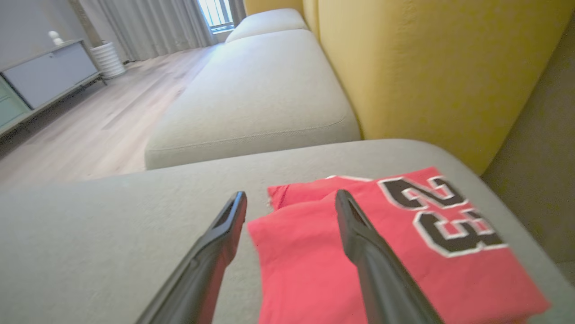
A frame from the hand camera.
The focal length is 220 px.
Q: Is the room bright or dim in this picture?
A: The room looks bright, with a slightly washed-out look.
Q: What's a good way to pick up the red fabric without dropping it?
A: Pinch a fold of the fabric firmly between the gripper fingers and lift it slowly.
Q: Where along the depth axis is the grey cabinet at (50,71), counting from the camera?
A: 1820 mm.
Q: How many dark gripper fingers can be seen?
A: Two gripper fingers can be seen.
Q: Find the difference in distance from the camera, the spot at pixel (442,127) versus the spot at pixel (43,277).
A: 197 mm.
Q: How far does the camera sit from the yellow backrest at (426,68)?
A: 368 mm.
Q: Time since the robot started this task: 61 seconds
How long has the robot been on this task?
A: 61 seconds
Q: What's the range from the camera to the spot at pixel (495,169)?
A: 507 mm.
